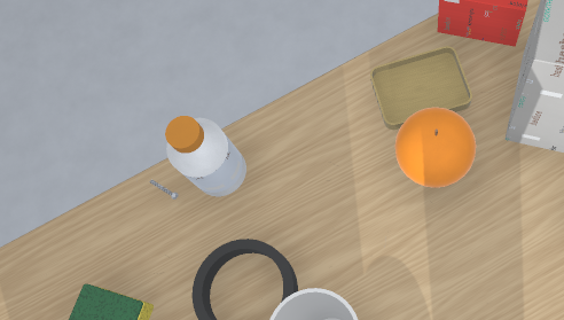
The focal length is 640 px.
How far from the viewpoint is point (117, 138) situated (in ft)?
5.011

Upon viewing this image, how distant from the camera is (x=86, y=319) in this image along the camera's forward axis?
2.013 feet

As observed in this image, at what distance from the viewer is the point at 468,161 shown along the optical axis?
568 millimetres

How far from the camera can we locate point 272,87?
149.1 centimetres

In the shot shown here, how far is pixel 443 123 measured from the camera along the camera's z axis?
1.855 ft

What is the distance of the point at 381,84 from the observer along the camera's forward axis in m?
0.660

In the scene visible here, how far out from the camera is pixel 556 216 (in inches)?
23.03

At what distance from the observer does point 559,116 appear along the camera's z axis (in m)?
0.530
